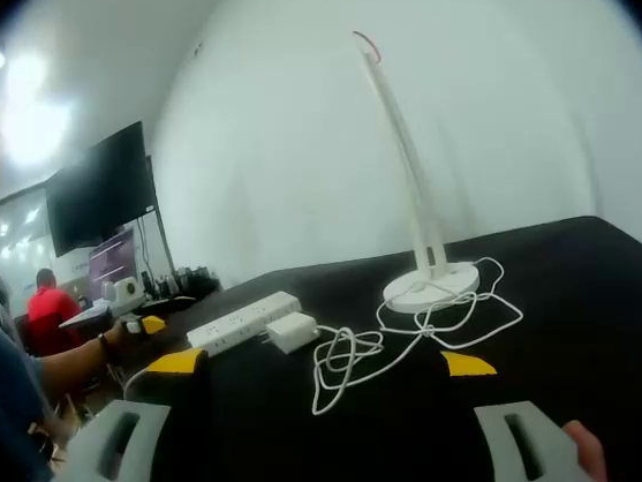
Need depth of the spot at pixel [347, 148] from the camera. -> From where the picture was taken, the spot at pixel [347, 148] is about 68.5 centimetres away.
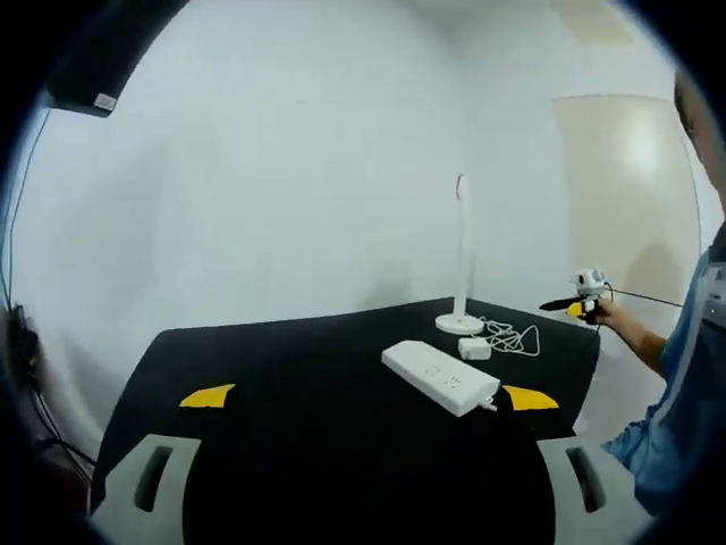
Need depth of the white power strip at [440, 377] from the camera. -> From where the picture was taken, the white power strip at [440, 377] is about 33.6 centimetres away.
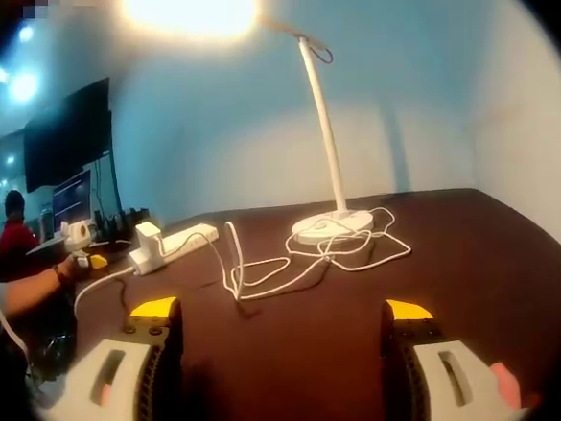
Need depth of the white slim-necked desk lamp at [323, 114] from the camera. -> From where the picture was taken, the white slim-necked desk lamp at [323, 114] is about 32.8 centimetres away.
